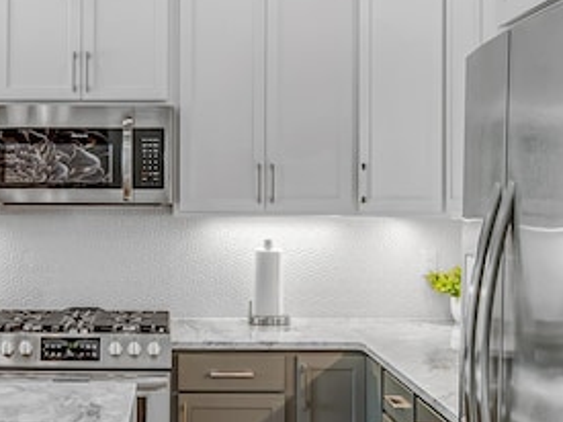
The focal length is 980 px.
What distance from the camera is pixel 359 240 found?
4.39 meters

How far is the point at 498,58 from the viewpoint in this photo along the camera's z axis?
212 centimetres

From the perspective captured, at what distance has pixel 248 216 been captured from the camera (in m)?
4.10

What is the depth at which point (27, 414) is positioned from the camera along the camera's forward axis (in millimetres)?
2128

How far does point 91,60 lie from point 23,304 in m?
1.13

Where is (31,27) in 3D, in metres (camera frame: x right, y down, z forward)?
(-1.01, -0.75, 3.89)

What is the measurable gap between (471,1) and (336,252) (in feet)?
4.31

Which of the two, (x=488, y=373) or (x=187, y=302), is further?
(x=187, y=302)

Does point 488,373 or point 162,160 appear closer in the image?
point 488,373

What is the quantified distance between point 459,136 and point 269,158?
0.75m

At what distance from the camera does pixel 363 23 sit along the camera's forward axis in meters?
4.01

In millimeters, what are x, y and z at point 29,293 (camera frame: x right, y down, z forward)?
(-1115, 368, 4225)

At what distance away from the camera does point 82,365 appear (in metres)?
3.57

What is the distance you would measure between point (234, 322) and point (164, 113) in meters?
0.96

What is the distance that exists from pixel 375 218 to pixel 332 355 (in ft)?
2.34

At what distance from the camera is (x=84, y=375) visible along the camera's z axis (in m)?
3.58

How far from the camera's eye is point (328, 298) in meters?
4.38

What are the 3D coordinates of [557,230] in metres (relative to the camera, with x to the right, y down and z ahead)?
(0.48, 0.04, 1.79)

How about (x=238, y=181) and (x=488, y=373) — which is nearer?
(x=488, y=373)

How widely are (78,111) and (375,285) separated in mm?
1520

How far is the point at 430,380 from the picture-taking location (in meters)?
3.04
